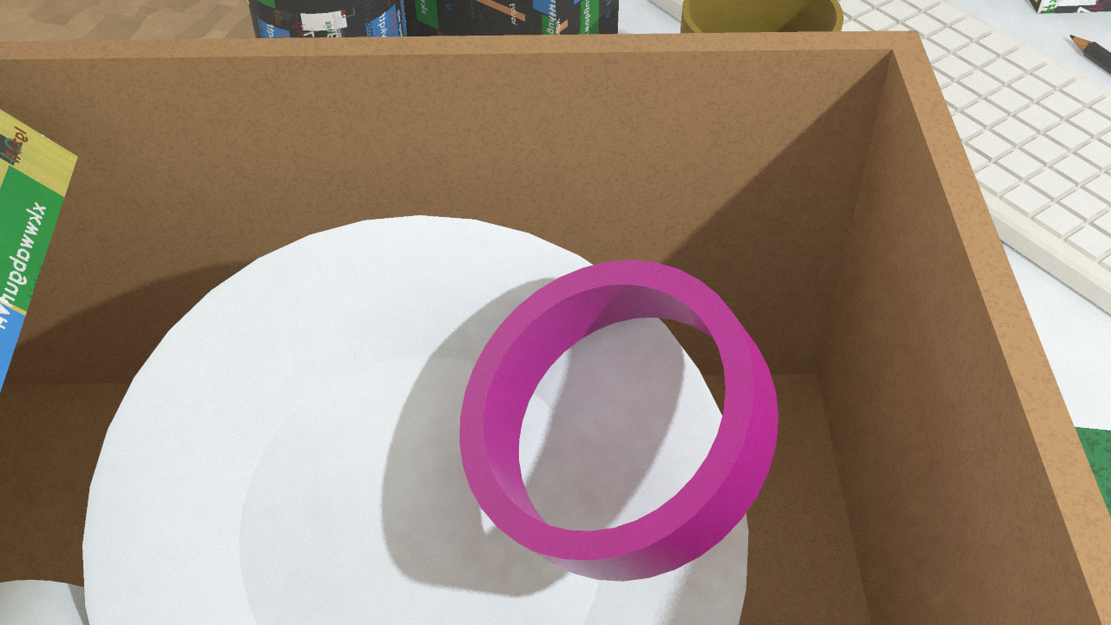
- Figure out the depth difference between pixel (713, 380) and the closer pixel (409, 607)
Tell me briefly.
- The front-to-back separation from pixel (409, 607) back to pixel (713, 380) is 13.6 cm.
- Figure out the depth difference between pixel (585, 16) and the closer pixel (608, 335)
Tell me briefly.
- The front-to-back separation from pixel (608, 335) back to pixel (585, 16) is 22.4 cm.
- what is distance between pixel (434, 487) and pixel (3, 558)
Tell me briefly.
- A string stretched from pixel (434, 487) to pixel (3, 558) would measure 19.0 cm.
